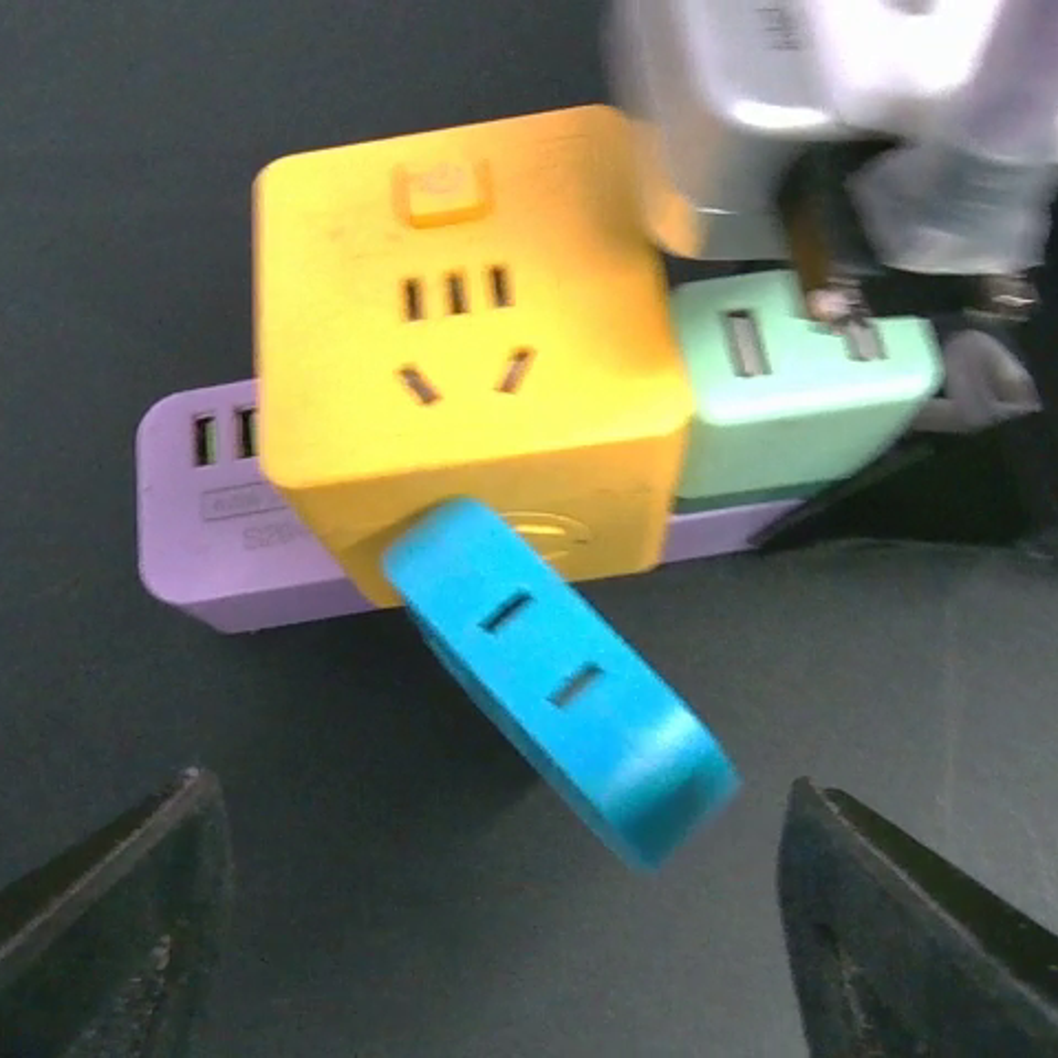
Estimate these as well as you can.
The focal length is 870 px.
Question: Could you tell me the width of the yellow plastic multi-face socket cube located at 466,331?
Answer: 5.8 centimeters

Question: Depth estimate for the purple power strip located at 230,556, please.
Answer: 17.5 centimeters

